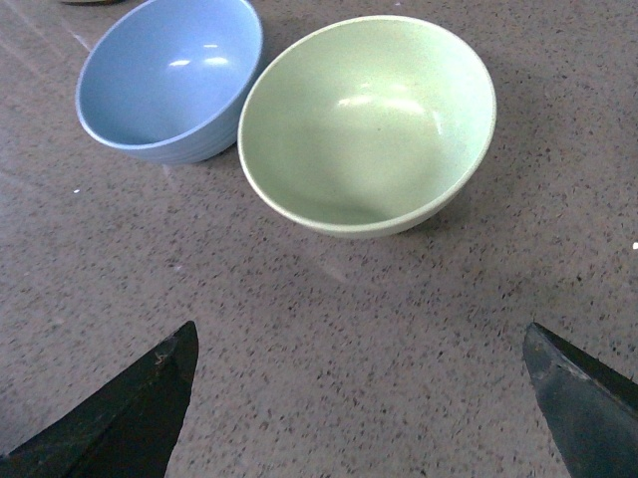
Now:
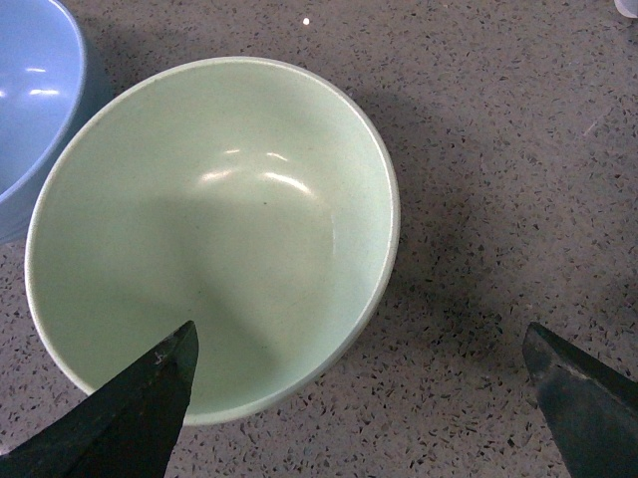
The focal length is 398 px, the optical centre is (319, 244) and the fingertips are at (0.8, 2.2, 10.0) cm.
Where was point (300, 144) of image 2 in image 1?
[415, 78]
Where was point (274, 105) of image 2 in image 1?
[396, 49]
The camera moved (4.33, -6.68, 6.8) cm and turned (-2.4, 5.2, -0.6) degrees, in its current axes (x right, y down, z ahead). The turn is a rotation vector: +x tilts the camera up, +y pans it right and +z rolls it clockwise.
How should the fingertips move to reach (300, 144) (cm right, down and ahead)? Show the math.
Match in image 1: (415, 78)
Lens distortion: small
Without the rotation = (415, 78) rotated by (2.4, -5.2, 0.6) degrees = (381, 62)
Parallax in y = 62 - 144 = -82 px
Pixels from centre = 62 - 244 = -182 px
Depth = (focal length * move down - pixels from centre * move ahead) / parallax = (398 * (-6.68) - (-182) * 6.8) / (-82) = (-2658.64 - (-1237.6)) / (-82) = -1421.04 / (-82) = 17.3 cm
Right of the camera = (x - centre x) * depth / focal length = (300 - 319) * 17.3 / 398 = -0.8 cm
Down from the camera = (y - centre y) * depth / focal length = (144 - 244) * 17.3 / 398 = -4.3 cm
From the fingertips = (right, down, depth) - fingertips = (-0.8, -4.3, 17.3) - (0.8, 2.2, 10.0) = (-1.6, -6.5, 7.3) cm
Between the fingers? no
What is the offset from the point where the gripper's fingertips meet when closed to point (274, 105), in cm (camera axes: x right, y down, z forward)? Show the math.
Match in image 1: (396, 49)
Lens distortion: small
Without the rotation = (396, 49) rotated by (2.4, -5.2, 0.6) degrees = (362, 31)
Parallax in x = 362 - 274 = 88 px
Pixels from centre = 362 - 319 = 43 px
Depth = (focal length * move right - pixels from centre * move ahead) / parallax = (398 * 4.33 - 43 * 6.8) / 88 = (1723.34 - 292.4) / 88 = 1430.94 / 88 = 16.3 cm
Right of the camera = (x - centre x) * depth / focal length = (274 - 319) * 16.3 / 398 = -1.8 cm
Down from the camera = (y - centre y) * depth / focal length = (105 - 244) * 16.3 / 398 = -5.7 cm
From the fingertips = (right, down, depth) - fingertips = (-1.8, -5.7, 16.3) - (0.8, 2.2, 10.0) = (-2.6, -7.9, 6.3) cm
Between the fingers? no
